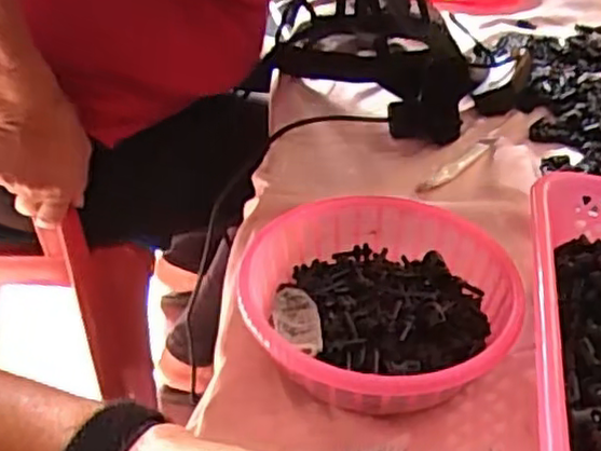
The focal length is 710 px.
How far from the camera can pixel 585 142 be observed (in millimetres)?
663

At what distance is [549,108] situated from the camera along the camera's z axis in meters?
0.72

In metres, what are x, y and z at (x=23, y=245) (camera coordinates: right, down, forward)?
(-0.278, 0.019, 0.800)

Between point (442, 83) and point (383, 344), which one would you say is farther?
point (442, 83)

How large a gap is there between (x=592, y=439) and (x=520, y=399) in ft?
0.22

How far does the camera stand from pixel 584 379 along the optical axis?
40.2cm

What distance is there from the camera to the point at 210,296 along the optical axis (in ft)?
2.97

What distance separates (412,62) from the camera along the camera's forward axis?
0.71 meters

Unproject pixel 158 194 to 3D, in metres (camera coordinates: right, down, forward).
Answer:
(-0.179, -0.042, 0.977)

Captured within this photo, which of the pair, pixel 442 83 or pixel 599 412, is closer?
pixel 599 412

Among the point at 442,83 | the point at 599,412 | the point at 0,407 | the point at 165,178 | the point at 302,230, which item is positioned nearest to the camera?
the point at 0,407

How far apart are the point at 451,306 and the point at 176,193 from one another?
22.58 inches

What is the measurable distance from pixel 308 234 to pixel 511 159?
9.83 inches

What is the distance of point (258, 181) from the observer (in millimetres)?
608

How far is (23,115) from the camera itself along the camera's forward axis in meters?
0.63

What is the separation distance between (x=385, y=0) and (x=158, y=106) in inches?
12.73

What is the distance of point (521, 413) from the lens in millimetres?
409

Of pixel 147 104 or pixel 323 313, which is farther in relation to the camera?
pixel 147 104

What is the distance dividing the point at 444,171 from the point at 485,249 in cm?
15.6

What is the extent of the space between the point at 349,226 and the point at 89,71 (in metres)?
0.32

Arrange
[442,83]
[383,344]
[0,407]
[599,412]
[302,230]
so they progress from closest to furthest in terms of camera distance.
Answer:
[0,407] → [599,412] → [383,344] → [302,230] → [442,83]

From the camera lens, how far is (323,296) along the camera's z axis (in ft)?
1.55

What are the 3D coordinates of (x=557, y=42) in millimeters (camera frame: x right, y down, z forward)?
(325, -232, 852)
